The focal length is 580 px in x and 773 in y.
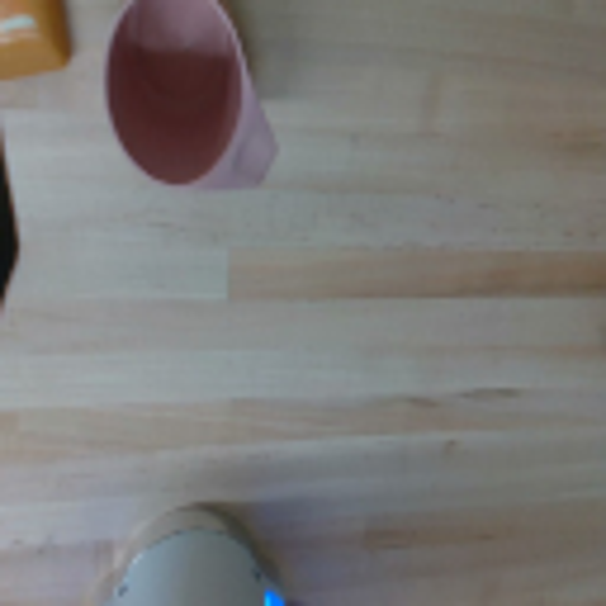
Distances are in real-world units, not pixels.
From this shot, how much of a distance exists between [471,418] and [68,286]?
1.221 ft

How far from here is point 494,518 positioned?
0.62 m

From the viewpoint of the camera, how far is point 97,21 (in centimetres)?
38.8

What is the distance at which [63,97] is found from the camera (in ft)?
1.31

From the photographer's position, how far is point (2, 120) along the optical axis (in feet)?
1.30

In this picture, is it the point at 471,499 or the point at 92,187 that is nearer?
the point at 92,187

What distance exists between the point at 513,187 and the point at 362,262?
0.442 ft

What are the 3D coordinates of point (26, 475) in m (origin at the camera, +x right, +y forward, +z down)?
(-0.231, 0.491, 0.109)

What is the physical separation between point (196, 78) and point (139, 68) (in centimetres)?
3.8

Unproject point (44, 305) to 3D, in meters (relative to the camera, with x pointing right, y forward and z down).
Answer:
(-0.195, 0.444, 0.002)

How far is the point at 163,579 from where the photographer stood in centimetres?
48.6

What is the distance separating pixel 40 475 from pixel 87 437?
1.86 inches

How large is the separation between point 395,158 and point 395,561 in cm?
32.3

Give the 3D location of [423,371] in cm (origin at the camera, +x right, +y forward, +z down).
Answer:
(11.0, 53.7, 4.8)

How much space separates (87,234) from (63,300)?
0.147 ft

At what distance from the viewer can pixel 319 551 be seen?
586 mm

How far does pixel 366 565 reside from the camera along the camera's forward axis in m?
0.60

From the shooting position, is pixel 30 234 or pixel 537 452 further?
pixel 537 452

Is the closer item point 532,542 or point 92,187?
point 92,187

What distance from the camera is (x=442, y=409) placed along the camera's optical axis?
55.6 centimetres

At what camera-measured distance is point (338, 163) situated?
454 millimetres
